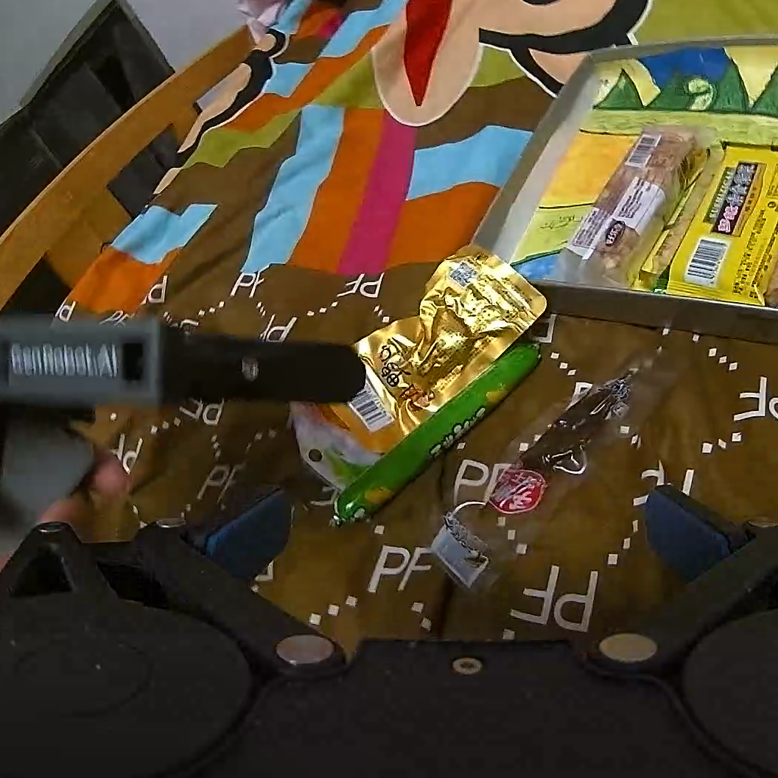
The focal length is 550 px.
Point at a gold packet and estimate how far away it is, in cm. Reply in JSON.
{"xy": [475, 306], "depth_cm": 30.4}
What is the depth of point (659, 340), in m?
0.280
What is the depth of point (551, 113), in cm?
39.8
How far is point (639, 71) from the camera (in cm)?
40.7
